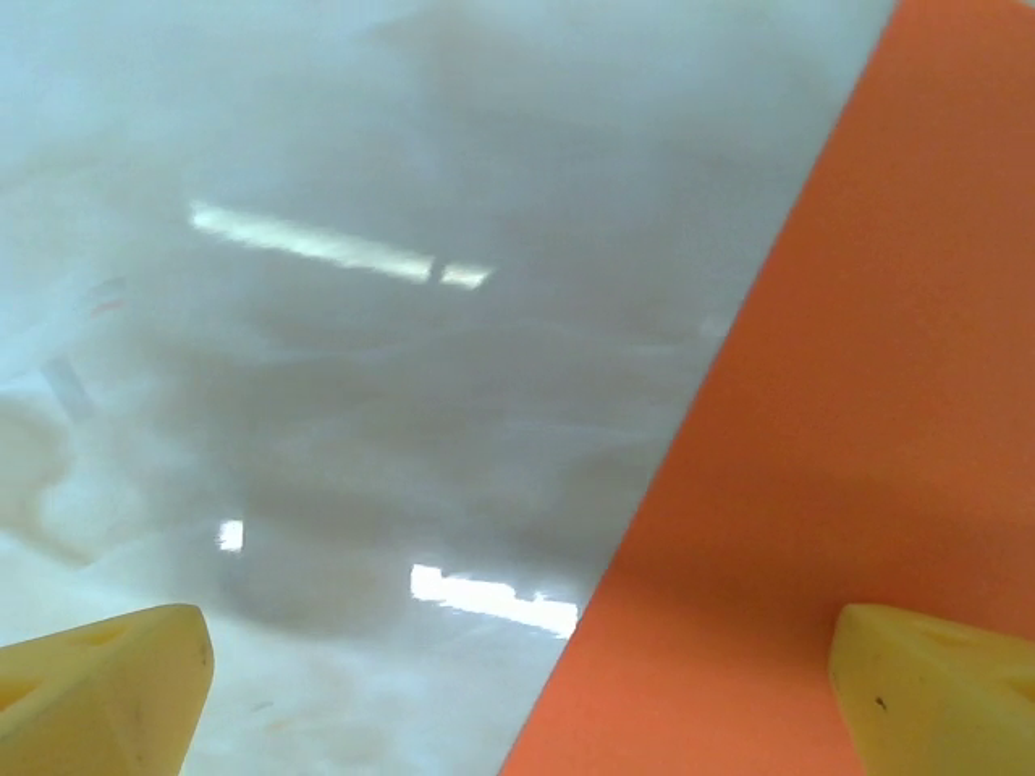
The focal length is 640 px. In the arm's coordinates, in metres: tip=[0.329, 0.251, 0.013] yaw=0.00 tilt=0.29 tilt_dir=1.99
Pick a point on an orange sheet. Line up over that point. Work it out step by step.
Orange sheet: pixel (849, 461)
Going straight down, the gripper lands at: (525, 618)
Gap right in the picture ≈ 0.045 m
Gap up in the picture ≈ 0.027 m
Picture right, in the arm's axes = (cos(yaw), sin(yaw)) = (cos(0.00), sin(0.00)) = (1.000, 0.000)
Picture up, in the arm's axes = (-sin(yaw), cos(yaw)) = (0.000, 1.000)
Move = gap right × picture right + gap up × picture up = 0.045 × (1.000, 0.000) + 0.027 × (0.000, 1.000) = (0.045, 0.027) m
Target = tip + move = (0.329, 0.251) + (0.045, 0.027) = (0.374, 0.278) m
Distance to move = √(0.045² + 0.027²) = 0.052 m
Lined up to begin with (within 0.02 m)? 0.052 ≥ 0.02, so no
